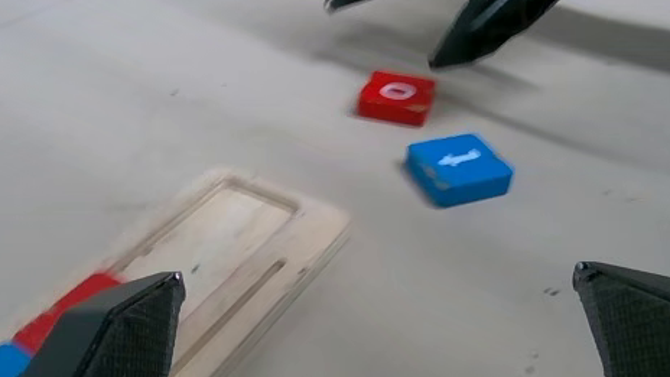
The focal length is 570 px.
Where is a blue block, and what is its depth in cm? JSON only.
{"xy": [457, 169], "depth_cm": 21.0}
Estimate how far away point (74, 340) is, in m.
0.07
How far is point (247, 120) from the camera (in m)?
0.25
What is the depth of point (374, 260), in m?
0.18
